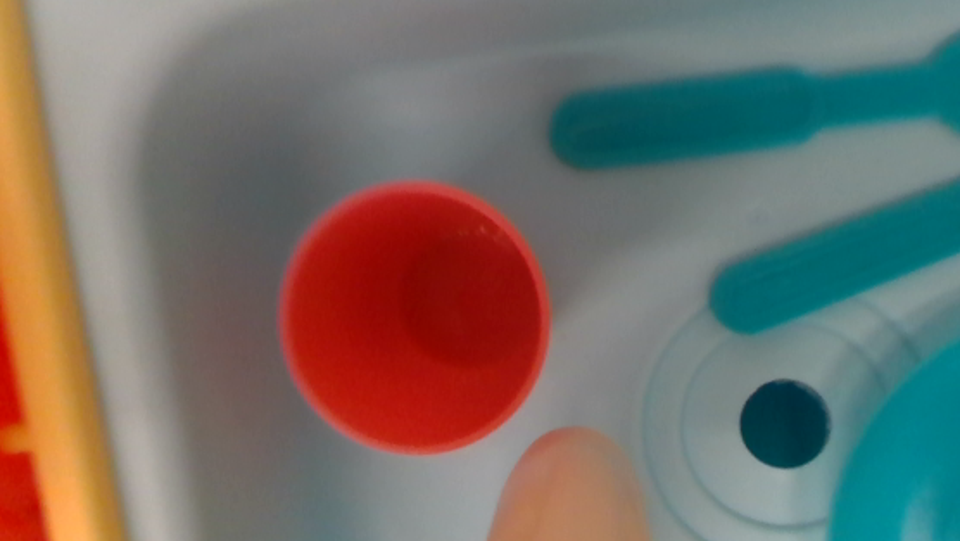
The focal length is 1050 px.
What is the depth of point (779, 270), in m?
0.208
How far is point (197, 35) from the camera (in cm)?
15.3
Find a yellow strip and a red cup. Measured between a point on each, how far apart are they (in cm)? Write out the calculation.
Yellow strip: pixel (56, 379), depth ≈ 14.8 cm
Red cup: pixel (411, 301), depth ≈ 21.0 cm
Difference in the image plane ≈ 4.2 cm
Depth difference = 21.0 − 14.8 = 6.2 cm
Straight-line distance = √(difference in the image plane² + depth difference²) = √(4.2² + 6.2²) = 7.5 cm
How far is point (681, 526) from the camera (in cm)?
21.5
